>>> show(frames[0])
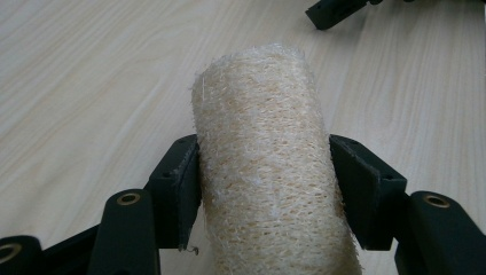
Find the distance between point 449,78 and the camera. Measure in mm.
It's roughly 199 mm from the lens.

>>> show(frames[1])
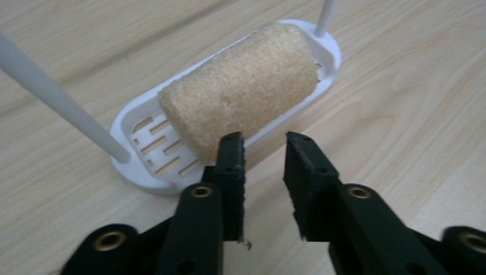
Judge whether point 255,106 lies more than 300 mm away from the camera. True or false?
false

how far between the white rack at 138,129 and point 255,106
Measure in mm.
~80 mm

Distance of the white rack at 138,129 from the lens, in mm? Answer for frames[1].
Looks like 161 mm.

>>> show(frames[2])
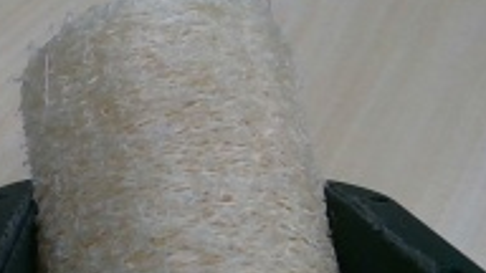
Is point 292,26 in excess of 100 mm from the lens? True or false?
true

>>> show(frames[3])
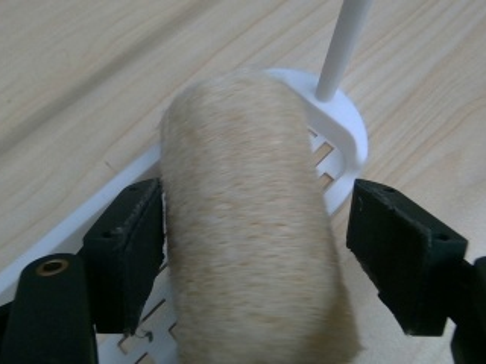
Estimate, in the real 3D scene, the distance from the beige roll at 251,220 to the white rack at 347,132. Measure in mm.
66 mm or so.

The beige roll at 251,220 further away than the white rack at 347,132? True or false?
false

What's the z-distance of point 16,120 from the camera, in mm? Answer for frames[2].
About 184 mm.

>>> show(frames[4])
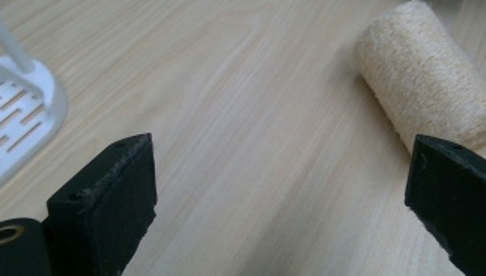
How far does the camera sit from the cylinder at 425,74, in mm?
Approximately 155 mm.

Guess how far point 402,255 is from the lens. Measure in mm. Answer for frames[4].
Looks like 154 mm.

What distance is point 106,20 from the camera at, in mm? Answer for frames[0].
Its depth is about 200 mm.

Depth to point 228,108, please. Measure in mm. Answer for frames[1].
Roughly 130 mm.

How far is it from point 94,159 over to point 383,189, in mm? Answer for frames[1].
Roughly 178 mm.

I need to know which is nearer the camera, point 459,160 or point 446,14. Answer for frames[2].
Point 459,160 is closer to the camera.

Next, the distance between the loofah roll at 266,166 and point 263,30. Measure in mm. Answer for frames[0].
It's about 171 mm.

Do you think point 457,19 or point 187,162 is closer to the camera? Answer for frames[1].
Point 187,162 sits closer.

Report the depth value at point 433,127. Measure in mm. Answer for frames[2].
216 mm or so.

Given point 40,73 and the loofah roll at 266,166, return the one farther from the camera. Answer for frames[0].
Farther: point 40,73

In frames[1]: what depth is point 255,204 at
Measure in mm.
It's roughly 144 mm from the lens.

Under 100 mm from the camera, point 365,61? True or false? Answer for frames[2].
false

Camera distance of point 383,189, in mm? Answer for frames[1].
The depth is 148 mm.

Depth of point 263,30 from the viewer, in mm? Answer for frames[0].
It's 207 mm away.

